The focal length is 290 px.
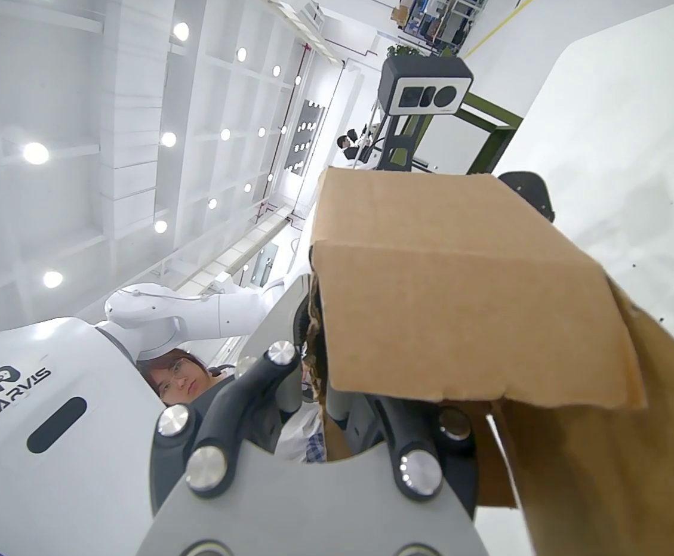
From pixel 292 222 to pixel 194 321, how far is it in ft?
19.67

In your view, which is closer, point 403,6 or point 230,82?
point 403,6

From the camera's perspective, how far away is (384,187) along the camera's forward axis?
0.11 metres

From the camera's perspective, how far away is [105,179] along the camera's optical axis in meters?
3.42

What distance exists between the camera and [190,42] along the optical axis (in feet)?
11.44

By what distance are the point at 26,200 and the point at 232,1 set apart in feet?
12.45

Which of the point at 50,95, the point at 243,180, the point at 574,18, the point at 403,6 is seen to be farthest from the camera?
the point at 243,180

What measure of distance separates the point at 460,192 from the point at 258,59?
6.18 meters

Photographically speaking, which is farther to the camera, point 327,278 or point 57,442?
point 57,442

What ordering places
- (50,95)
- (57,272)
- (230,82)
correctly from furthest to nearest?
(230,82), (57,272), (50,95)

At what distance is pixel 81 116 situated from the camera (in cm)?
293.8

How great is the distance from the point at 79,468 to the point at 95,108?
439.1cm

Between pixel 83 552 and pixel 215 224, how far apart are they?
5975 mm

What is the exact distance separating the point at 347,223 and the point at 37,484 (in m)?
0.42

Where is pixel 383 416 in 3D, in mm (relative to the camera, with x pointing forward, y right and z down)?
(69, 11, 33)

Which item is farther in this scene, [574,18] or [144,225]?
[144,225]

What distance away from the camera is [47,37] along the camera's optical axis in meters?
2.29

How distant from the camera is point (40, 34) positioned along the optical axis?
87.67 inches

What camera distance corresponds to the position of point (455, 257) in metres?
0.07

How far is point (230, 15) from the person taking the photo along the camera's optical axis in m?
3.80

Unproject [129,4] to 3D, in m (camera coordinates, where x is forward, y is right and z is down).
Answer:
(2.657, -2.258, -2.977)

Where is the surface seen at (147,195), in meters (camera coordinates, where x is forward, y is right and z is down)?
(3.994, -2.797, -1.217)

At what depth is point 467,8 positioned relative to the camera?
11.394ft
